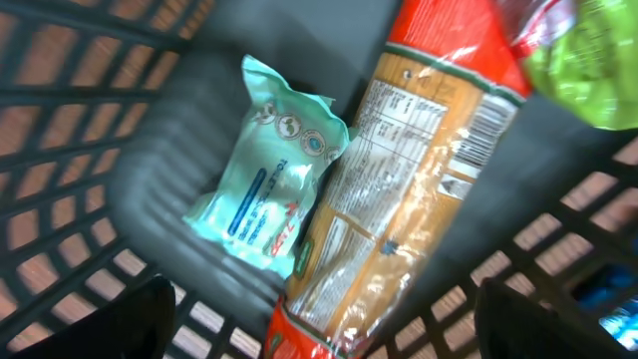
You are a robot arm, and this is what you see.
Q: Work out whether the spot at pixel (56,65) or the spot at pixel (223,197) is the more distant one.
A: spot at pixel (223,197)
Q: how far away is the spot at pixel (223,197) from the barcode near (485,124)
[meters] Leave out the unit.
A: 0.149
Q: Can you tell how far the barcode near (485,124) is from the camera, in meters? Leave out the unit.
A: 0.172
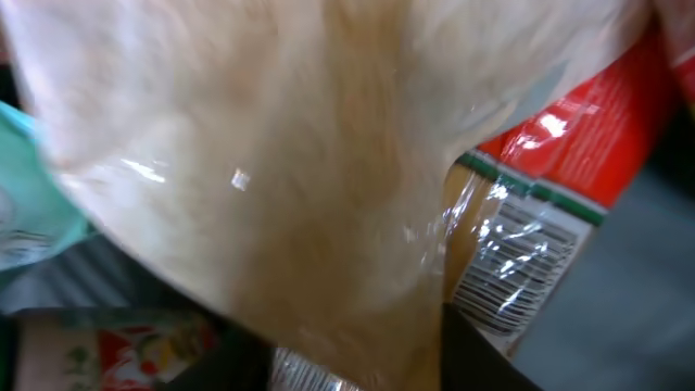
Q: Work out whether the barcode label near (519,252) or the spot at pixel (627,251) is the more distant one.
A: spot at pixel (627,251)
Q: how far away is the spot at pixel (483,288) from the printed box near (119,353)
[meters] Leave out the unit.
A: 0.107
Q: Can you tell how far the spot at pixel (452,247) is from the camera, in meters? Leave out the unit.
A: 0.097
